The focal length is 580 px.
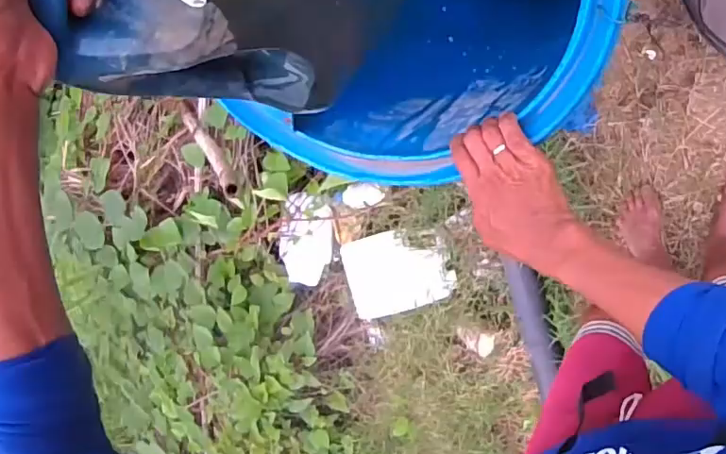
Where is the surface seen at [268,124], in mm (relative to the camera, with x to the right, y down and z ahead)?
(-121, -125, 718)

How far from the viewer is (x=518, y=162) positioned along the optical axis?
0.516 m

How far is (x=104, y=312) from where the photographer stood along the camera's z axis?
201.8cm

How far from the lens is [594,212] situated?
123.2 centimetres

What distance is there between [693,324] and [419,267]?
1.068 meters

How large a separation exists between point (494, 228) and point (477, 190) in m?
0.040

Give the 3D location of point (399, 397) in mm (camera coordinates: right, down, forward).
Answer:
(83, 465, 1537)

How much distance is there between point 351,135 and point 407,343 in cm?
88.2

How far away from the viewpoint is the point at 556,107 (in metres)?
0.480

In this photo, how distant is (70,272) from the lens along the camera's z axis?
2.010m

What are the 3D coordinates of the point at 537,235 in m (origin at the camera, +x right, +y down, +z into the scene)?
(0.157, 0.008, 0.509)

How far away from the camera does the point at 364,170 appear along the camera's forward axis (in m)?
0.666

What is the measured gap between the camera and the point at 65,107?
6.785 feet

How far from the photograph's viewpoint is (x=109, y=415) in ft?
8.969

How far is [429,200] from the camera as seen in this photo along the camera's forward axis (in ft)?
4.579
